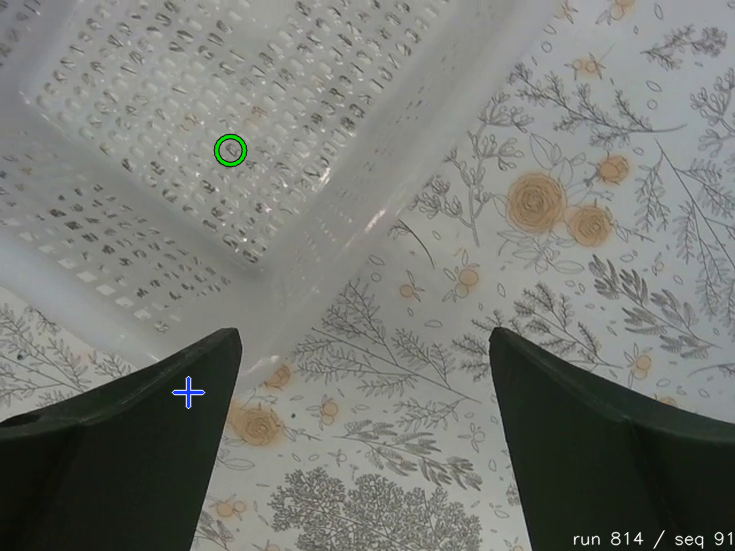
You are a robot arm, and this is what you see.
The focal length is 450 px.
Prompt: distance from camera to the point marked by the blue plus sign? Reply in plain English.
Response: The point marked by the blue plus sign lies at roughly 10.7 cm from the camera.

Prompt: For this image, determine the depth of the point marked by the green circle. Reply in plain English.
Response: From the look of it, the point marked by the green circle is 28.9 cm from the camera.

